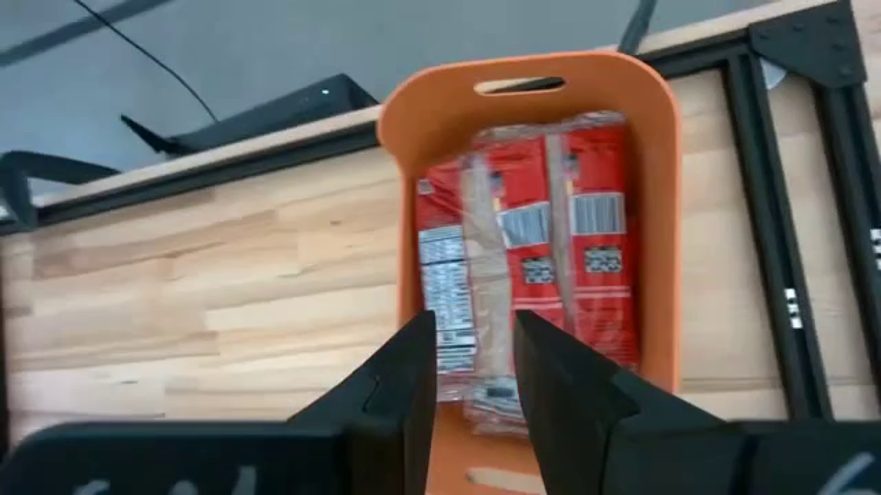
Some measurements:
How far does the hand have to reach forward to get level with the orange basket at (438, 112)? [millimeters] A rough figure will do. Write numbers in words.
Two hundred forty-seven millimetres
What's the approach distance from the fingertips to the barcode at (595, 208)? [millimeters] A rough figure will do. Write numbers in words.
One hundred ninety-five millimetres
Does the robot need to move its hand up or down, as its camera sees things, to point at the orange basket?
Up
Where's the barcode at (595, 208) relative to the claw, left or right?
Right
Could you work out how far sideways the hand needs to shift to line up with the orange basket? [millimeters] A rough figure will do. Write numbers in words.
Ten millimetres to the left
